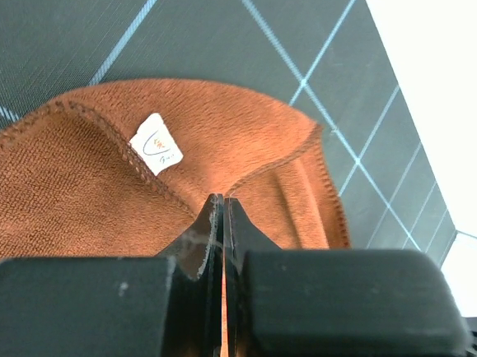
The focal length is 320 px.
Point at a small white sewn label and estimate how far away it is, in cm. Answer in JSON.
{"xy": [153, 144], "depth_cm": 14.0}
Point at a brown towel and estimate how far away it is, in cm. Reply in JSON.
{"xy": [58, 185], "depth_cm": 12.6}
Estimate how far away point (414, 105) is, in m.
0.320
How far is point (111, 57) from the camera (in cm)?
13.2
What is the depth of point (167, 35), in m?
0.145
